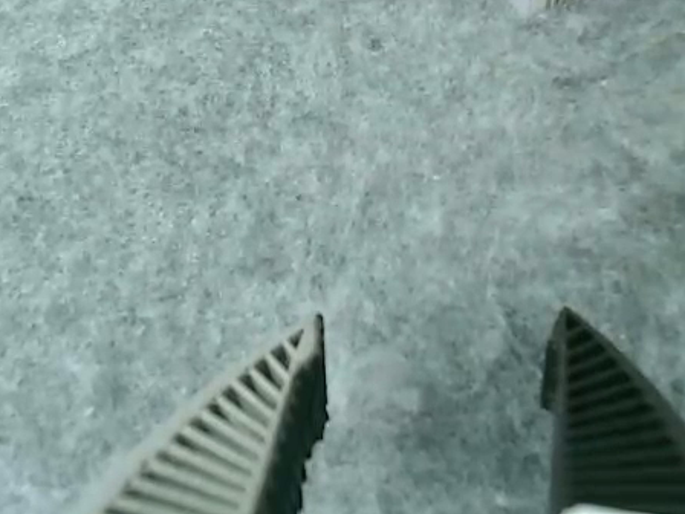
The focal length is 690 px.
**From this vantage point, how far off is the spot at (633,320)? Reply in plain English.**
Estimated at 168 millimetres.

**What is the depth separation between the spot at (497,289) and the spot at (25,107), the farther of the two? Reply in plain English.**
The spot at (25,107) is farther by 47 millimetres.

**From where this photo was taken, how far away is the spot at (612,199)? Reply in plain English.**
Depth: 177 millimetres.

**distance camera the spot at (0,40)
Reply in plain English.**
Roughly 234 millimetres.

**Please report the distance between the lens and the spot at (98,104). Reply in plain English.**
Roughly 220 millimetres from the viewpoint.

